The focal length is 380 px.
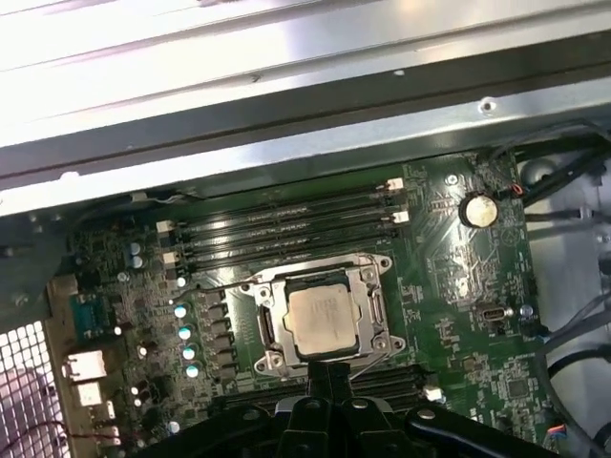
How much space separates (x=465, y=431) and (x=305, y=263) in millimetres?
162

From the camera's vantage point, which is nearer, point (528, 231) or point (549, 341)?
point (549, 341)

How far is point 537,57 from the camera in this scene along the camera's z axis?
0.320 ft

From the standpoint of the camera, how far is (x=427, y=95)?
10.0cm

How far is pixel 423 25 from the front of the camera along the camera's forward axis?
265 millimetres

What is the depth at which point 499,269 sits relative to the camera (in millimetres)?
250

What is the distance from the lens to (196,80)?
0.899ft

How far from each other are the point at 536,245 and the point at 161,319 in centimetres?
26.4

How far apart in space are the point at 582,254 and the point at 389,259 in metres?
0.139

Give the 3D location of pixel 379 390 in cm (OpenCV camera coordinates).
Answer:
(5.1, 10.5, 25.2)

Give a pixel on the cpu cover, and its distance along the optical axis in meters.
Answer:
[329,277], 0.249 meters

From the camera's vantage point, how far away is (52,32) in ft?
0.895

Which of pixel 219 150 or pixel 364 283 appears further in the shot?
pixel 364 283

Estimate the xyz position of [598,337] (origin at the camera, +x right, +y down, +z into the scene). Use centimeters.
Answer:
(20.6, 7.3, 26.1)

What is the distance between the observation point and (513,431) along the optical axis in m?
0.255

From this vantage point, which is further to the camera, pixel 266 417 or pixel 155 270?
pixel 155 270

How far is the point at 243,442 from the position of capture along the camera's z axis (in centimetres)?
10.2

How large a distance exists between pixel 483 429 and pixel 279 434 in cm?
5.5
